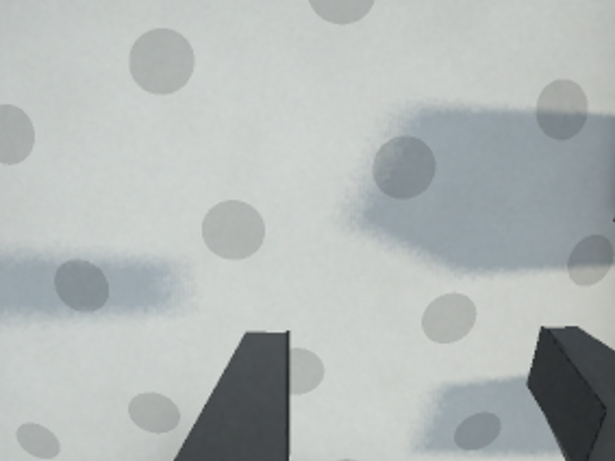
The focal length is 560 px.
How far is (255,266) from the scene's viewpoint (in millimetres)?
133

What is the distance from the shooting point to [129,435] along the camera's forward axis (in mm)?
150

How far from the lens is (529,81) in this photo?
121 mm

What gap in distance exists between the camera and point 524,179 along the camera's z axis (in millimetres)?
129

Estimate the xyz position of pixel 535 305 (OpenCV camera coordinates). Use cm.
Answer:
(6.1, 2.0, 14.1)

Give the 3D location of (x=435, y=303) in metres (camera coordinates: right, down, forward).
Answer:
(0.033, 0.019, 0.139)

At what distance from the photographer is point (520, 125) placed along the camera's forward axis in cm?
12.5

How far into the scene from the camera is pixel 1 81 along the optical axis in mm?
115

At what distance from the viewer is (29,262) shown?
5.12 inches

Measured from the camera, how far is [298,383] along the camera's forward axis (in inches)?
5.72

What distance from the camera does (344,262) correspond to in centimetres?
13.4
